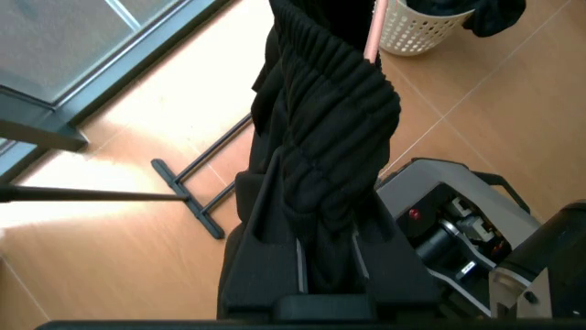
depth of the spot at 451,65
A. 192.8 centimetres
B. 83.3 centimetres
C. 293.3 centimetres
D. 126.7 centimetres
D

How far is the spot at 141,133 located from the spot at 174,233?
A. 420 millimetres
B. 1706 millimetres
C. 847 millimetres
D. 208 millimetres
A

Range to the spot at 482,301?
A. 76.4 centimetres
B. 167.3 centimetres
A

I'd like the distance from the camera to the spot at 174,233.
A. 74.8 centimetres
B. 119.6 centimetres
B

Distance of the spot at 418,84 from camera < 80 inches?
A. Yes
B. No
A

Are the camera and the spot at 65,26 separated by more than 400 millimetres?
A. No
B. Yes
B

